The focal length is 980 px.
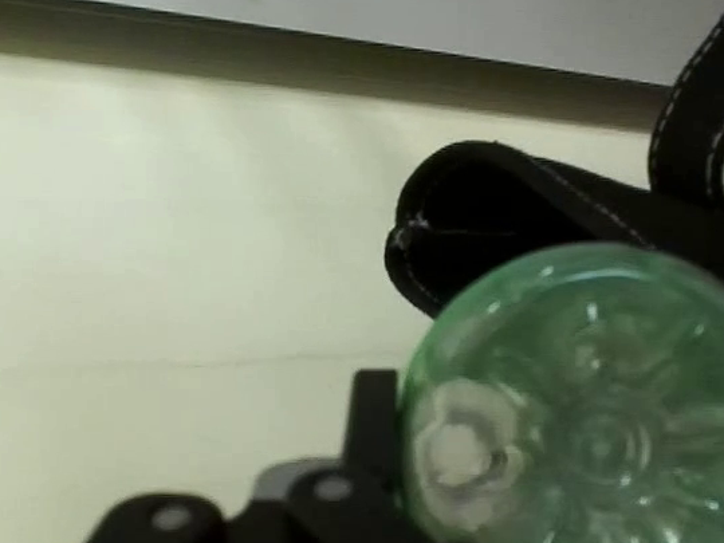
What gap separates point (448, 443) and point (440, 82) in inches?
34.02

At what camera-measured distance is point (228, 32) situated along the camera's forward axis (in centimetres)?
89.5

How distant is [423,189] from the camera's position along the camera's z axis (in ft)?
1.223

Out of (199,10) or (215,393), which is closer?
(215,393)

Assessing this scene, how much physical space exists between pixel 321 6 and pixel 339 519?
75.3 cm

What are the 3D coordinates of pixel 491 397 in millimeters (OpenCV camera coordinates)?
(20, 19, 149)

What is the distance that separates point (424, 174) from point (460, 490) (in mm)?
235

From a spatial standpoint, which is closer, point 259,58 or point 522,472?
point 522,472

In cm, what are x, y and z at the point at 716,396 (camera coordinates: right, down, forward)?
(5.5, 1.9, 14.8)

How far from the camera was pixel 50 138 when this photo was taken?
65.7 centimetres

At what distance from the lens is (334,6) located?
2.716ft

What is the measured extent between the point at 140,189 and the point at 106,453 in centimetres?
24.4

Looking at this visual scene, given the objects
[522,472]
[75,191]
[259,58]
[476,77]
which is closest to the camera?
[522,472]

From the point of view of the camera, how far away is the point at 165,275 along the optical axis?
56.3 centimetres

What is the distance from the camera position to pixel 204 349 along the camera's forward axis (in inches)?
20.30

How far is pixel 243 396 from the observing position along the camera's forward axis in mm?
490

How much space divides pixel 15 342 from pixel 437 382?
0.370 metres

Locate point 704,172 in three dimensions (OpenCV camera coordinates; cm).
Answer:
(9.9, -2.9, 28.2)

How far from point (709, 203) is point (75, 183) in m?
0.438

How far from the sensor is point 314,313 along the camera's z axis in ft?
1.885

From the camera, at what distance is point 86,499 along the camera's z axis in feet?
1.328

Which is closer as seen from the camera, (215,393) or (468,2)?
(215,393)

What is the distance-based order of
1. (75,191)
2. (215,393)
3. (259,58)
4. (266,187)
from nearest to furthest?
(215,393) < (75,191) < (266,187) < (259,58)
